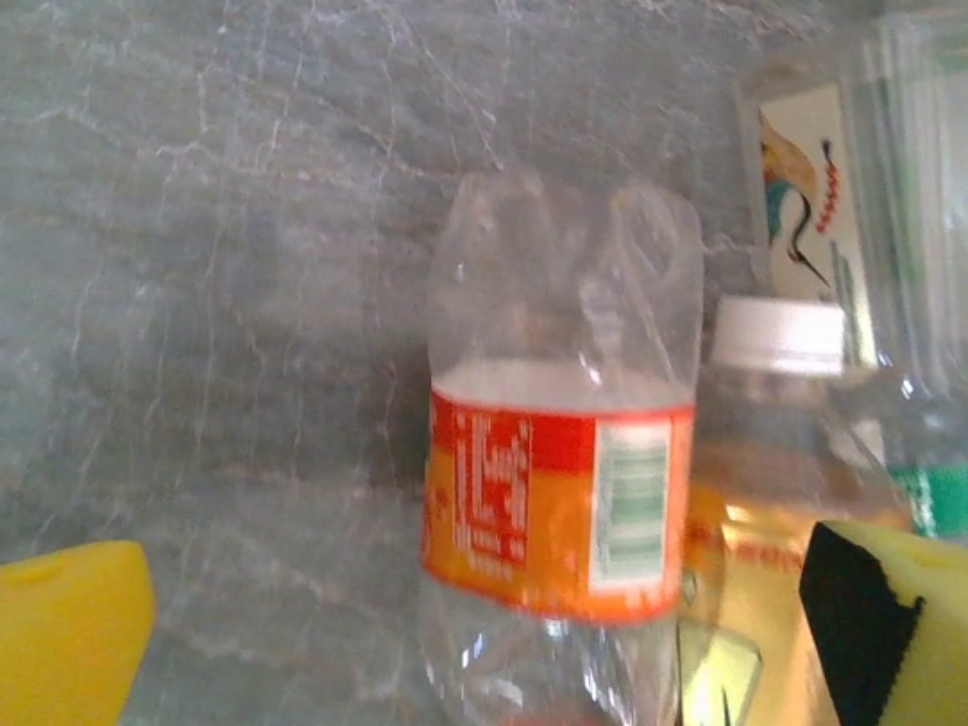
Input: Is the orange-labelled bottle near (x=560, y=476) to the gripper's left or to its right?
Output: right
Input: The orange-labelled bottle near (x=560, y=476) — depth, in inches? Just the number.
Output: 5
